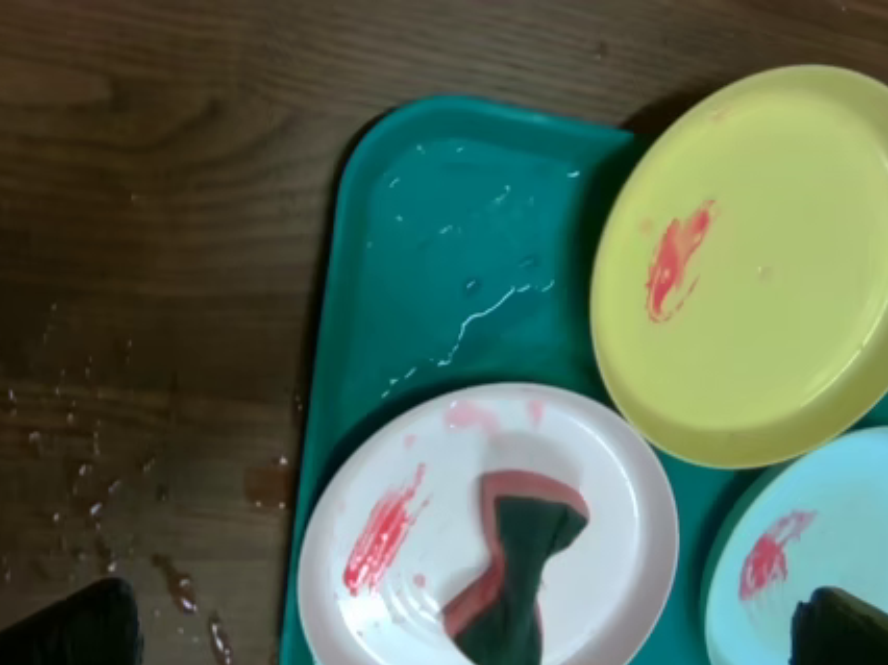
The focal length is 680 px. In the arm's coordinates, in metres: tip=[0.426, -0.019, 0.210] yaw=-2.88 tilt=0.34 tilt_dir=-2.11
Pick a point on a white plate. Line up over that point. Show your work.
White plate: at (511, 426)
Where the gripper would land: (347, 348)
Offset right in the picture ≈ 0.076 m
Offset up in the picture ≈ -0.040 m
Picture right, in the arm's axes = (cos(yaw), sin(yaw)) = (cos(-2.88), sin(-2.88)) = (-0.966, -0.259)
Picture up, in the arm's axes = (-sin(yaw), cos(yaw)) = (0.259, -0.966)
Move = offset right × picture right + offset up × picture up = 0.076 × (-0.966, -0.259) + (-0.040) × (0.259, -0.966) = (-0.084, 0.019) m
Target = tip + move = (0.426, -0.019) + (-0.084, 0.019) = (0.342, 0.000) m
Distance to move = √((-0.084)² + 0.019²) = 0.086 m
Lined up before the move (within 0.02 m)? 0.086 ≥ 0.02, so no
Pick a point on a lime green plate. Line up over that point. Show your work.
Lime green plate: at (774, 253)
Where the gripper would land: (347, 348)
Offset right in the picture ≈ 0.204 m
Offset up in the picture ≈ 0.042 m
Picture right, in the arm's axes = (cos(yaw), sin(yaw)) = (cos(-2.88), sin(-2.88)) = (-0.966, -0.259)
Picture up, in the arm's axes = (-sin(yaw), cos(yaw)) = (0.259, -0.966)
Move = offset right × picture right + offset up × picture up = 0.204 × (-0.966, -0.259) + 0.042 × (0.259, -0.966) = (-0.186, -0.093) m
Target = tip + move = (0.426, -0.019) + (-0.186, -0.093) = (0.240, -0.112) m
Distance to move = √((-0.186)² + (-0.093)²) = 0.208 m
Lined up before the move (within 0.02 m)? 0.208 ≥ 0.02, so no
